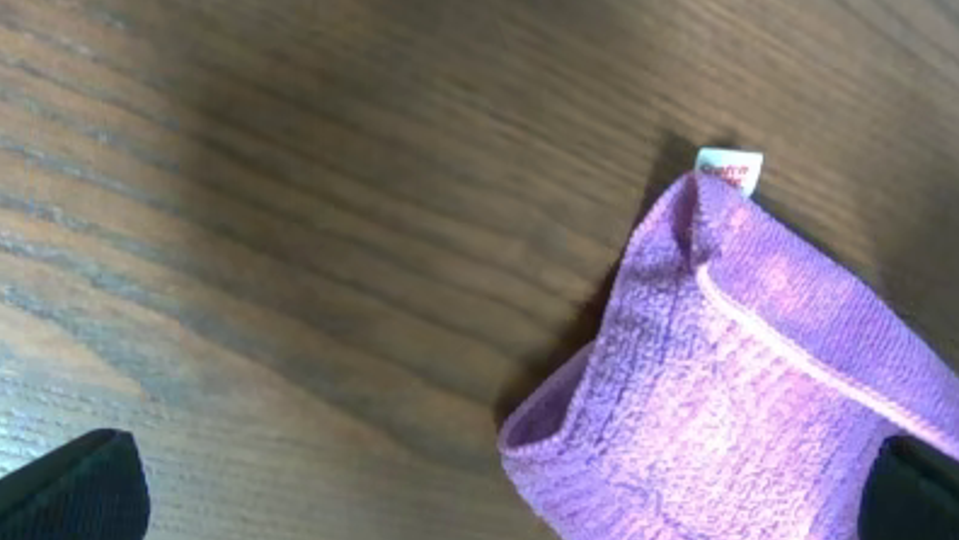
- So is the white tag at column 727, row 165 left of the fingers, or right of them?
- The white tag at column 727, row 165? right.
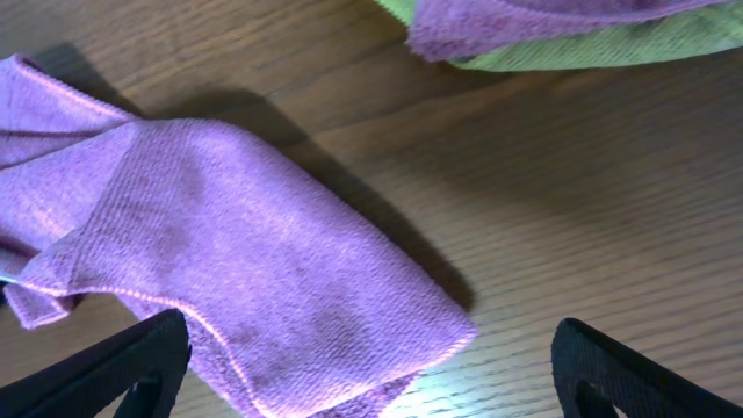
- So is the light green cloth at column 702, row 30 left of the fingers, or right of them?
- The light green cloth at column 702, row 30? right.
